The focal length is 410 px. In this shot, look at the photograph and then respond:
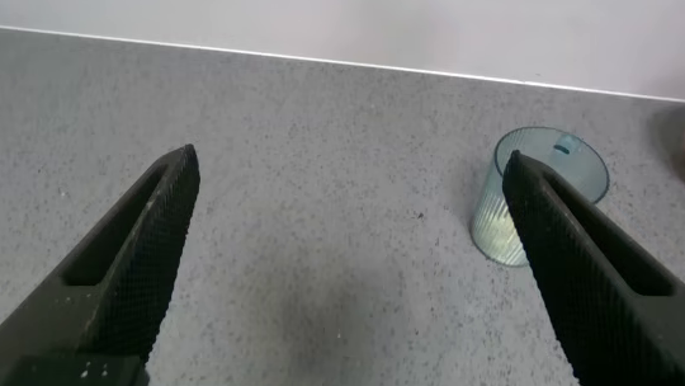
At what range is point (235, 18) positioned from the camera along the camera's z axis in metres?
0.56

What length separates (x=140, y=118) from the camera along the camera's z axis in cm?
51.5

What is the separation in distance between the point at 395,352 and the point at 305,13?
0.42m

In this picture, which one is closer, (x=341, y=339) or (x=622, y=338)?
(x=622, y=338)

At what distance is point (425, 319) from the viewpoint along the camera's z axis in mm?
365

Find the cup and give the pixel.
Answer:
(502,211)

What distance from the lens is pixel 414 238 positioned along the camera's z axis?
16.27 inches

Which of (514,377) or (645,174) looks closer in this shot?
(514,377)

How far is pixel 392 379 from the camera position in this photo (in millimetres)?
335

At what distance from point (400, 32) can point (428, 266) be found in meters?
0.31

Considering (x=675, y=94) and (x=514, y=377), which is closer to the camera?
(x=514, y=377)

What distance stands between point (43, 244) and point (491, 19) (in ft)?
1.84

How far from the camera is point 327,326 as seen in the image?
1.178 feet

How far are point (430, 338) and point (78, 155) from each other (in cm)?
44.8

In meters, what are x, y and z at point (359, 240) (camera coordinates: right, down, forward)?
(0.016, 0.047, 0.411)

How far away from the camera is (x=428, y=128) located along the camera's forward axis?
1.650 feet

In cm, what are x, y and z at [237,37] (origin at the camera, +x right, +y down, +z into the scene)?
(-15.3, -22.7, 58.0)

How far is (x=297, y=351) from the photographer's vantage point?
1.137ft
